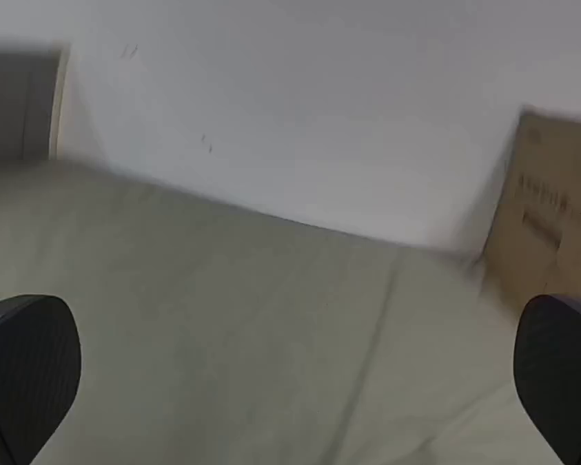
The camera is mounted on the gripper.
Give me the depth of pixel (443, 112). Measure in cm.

Roughly 102.6 cm.

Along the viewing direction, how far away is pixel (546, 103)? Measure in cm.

Roughly 95.4 cm.

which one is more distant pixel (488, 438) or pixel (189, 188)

Pixel (189, 188).

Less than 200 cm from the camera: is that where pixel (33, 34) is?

Yep.

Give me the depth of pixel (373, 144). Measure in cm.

Roughly 109.5 cm.

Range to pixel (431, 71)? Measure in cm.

Roughly 99.0 cm.

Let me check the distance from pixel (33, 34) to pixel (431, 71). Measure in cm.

Roughly 146.7 cm.

